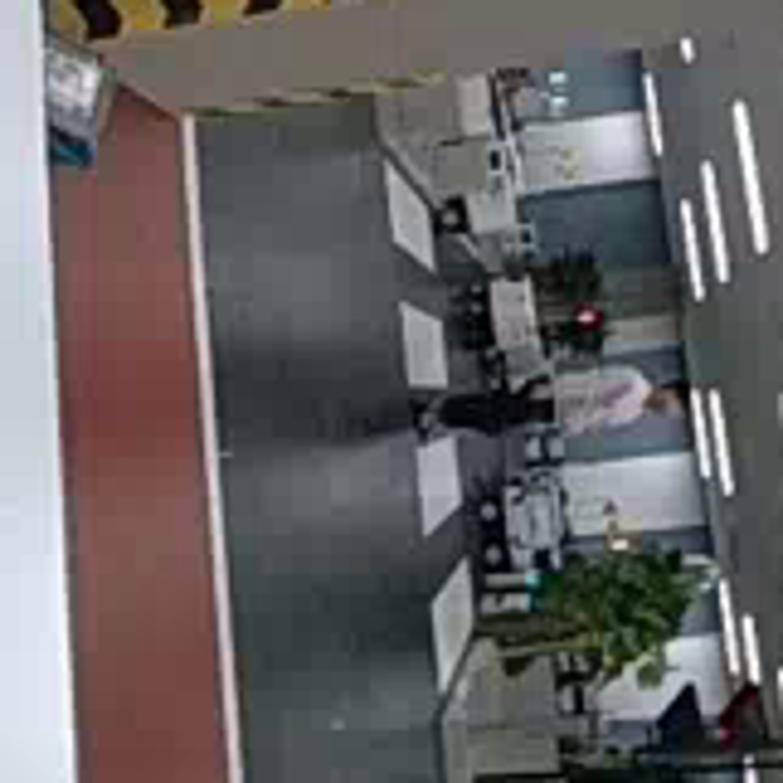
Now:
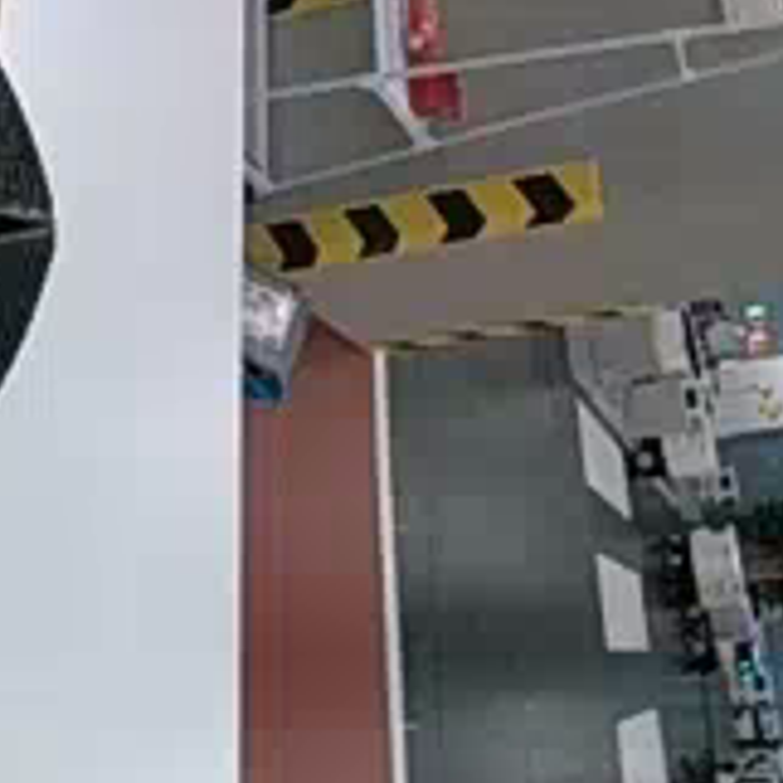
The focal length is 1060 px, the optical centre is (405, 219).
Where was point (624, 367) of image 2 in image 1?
[431, 131]
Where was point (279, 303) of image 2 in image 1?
[85, 73]
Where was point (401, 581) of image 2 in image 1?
[212, 332]
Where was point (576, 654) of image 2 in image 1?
[380, 392]
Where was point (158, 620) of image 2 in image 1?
out of view
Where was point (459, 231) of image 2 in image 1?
[261, 3]
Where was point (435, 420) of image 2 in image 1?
[244, 184]
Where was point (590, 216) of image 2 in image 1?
out of view
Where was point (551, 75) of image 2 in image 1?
out of view
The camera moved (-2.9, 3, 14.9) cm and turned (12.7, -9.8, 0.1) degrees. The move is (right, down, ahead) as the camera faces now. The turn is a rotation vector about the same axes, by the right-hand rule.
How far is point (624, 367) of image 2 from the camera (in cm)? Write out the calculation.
In image 1: (431, 131)
Lens distortion: small
Corrected for the turn = (431, 131) rotated by (-12.7, 9.8, -0.1) degrees = (617, 368)
Disparity in x = 617 - 624 = -7 px, too small to triangulate
Depth ≈ 713.5 cm
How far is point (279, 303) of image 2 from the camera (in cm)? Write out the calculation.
In image 1: (85, 73)
Lens distortion: small
Corrected for the turn = (85, 73) rotated by (-12.7, 9.8, -0.1) degrees = (277, 311)
Disparity in y = 311 - 303 = 8 px, too small to triangulate
Depth ≈ 215.7 cm
